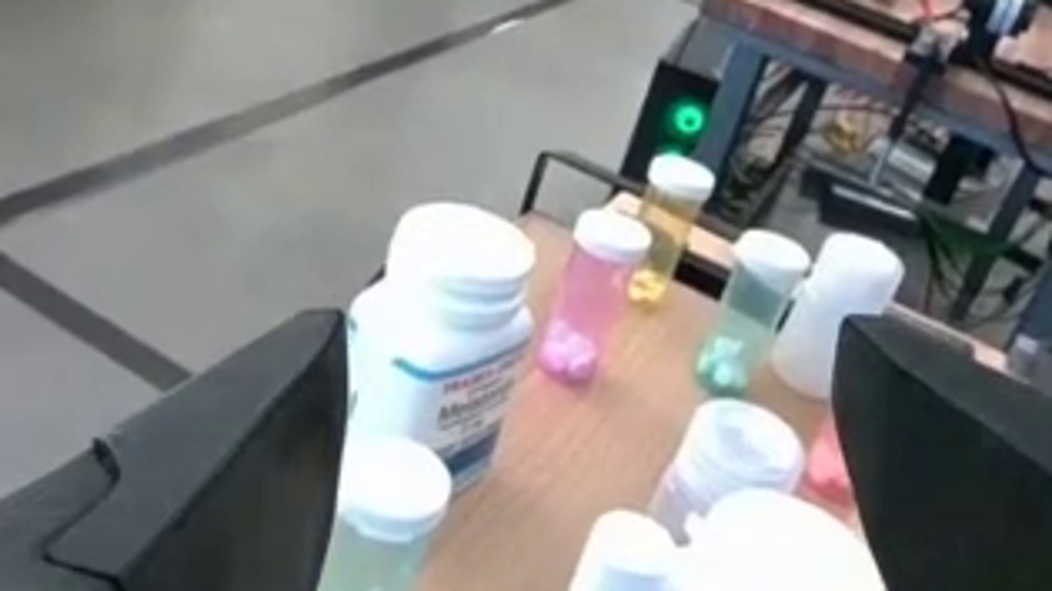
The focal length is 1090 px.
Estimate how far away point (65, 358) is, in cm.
177.4
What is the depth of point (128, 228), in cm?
215.6
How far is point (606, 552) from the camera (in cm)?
22.8
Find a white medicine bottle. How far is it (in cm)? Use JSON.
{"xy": [435, 325], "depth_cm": 29.5}
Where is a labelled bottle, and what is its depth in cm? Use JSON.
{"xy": [609, 255], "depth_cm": 38.2}
